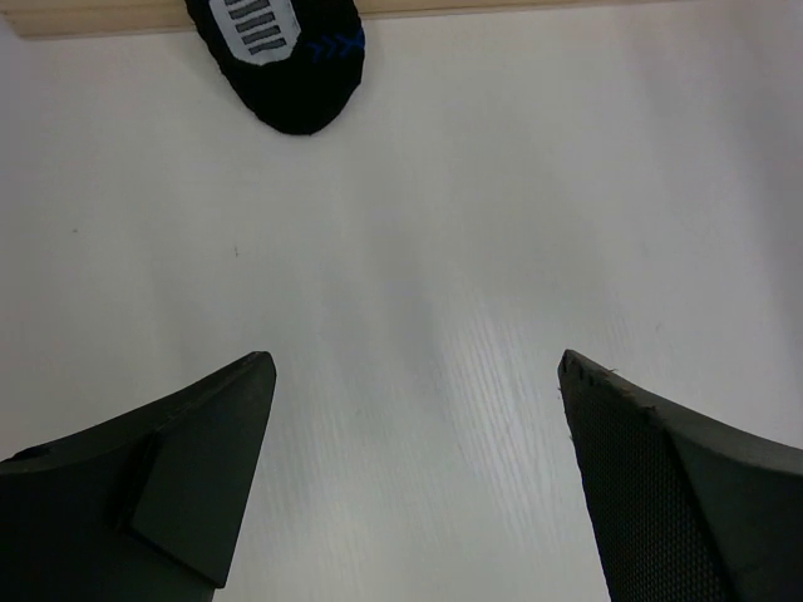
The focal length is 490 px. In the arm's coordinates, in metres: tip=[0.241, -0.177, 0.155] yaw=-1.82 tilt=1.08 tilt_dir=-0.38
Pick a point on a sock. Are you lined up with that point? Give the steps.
Sock: at (291, 55)
Where the gripper would land, going straight down: (355, 382)
Error right in the picture: about -0.045 m
Error up in the picture: about 0.181 m
Picture right, in the arm's axes = (cos(yaw), sin(yaw)) = (cos(-1.82), sin(-1.82)) = (-0.247, -0.969)
Picture up, in the arm's axes = (-sin(yaw), cos(yaw)) = (0.969, -0.247)
Move = error right * picture right + error up * picture up = -0.045 * (-0.247, -0.969) + 0.181 * (0.969, -0.247) = (0.187, -0.001) m
Goal = tip + move = (0.241, -0.177) + (0.187, -0.001) = (0.428, -0.178) m
Length of the move = sqrt(0.187^2 + (-0.001)^2) = 0.187 m
Lined up (within 0.02 m)? 0.187 >= 0.02, so no
